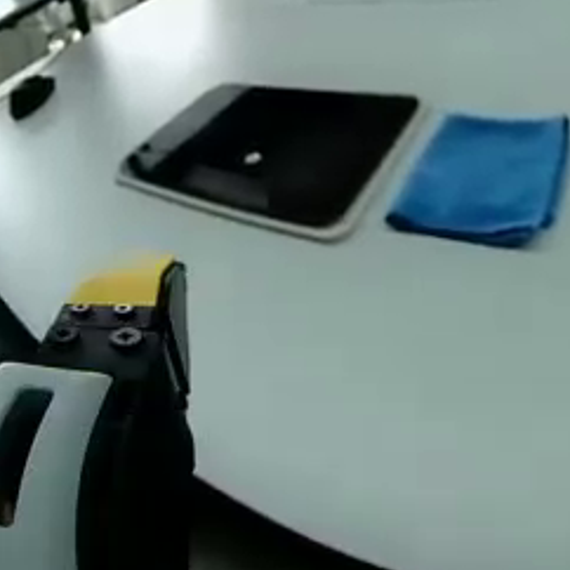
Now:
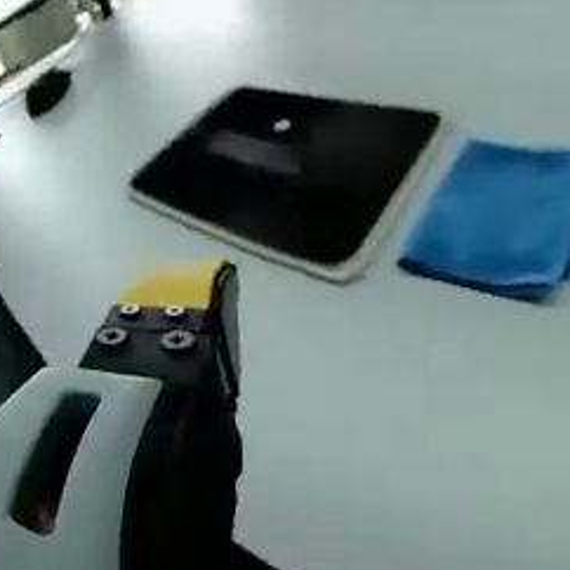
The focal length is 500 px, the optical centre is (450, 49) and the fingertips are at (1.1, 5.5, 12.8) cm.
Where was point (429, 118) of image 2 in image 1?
[408, 102]
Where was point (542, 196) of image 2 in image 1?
[518, 159]
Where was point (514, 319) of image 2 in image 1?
[498, 264]
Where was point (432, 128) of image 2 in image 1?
[411, 110]
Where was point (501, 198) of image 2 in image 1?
[480, 161]
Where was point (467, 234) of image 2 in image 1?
[449, 193]
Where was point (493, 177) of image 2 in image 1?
[472, 144]
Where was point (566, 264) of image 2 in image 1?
[545, 215]
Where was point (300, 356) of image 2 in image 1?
[291, 309]
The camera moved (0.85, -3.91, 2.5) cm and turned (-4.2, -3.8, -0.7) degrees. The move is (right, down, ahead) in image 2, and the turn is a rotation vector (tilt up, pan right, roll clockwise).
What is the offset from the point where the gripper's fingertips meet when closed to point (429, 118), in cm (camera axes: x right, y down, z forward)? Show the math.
In image 1: (408, 102)
Lens distortion: small
Without the rotation = (408, 102) rotated by (4.2, 3.8, 0.7) degrees = (441, 65)
Disparity in y = 65 - 118 = -53 px
Pixels from centre = 65 - 49 = 16 px
Depth = (focal length * move down - pixels from centre * move ahead) / disparity = (500 * (-3.91) - 16 * 2.5) / (-53) = (-1955 - 40) / (-53) = -1995 / (-53) = 37.6 cm
Right of the camera = (x - centre x) * depth / focal length = (429 - 450) * 37.6 / 500 = -1.6 cm
Down from the camera = (y - centre y) * depth / focal length = (118 - 49) * 37.6 / 500 = 5.2 cm
Offset = (right, down, depth) - fingertips = (-1.6, 5.2, 37.6) - (1.1, 5.5, 12.8) = (-2.7, -0.3, 24.8) cm
Between the fingers? no
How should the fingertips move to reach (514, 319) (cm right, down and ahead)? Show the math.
In image 1: (498, 264)
Lens distortion: too large to triangulate
Depth: about 21.9 cm
Right of the camera: about 3.2 cm
Down from the camera: about 13.3 cm
Offset = (right, down, depth) - fingertips = (3.2, 13.3, 21.9) - (1.1, 5.5, 12.8) = (2.1, 7.8, 9.1) cm
Between the fingers? no
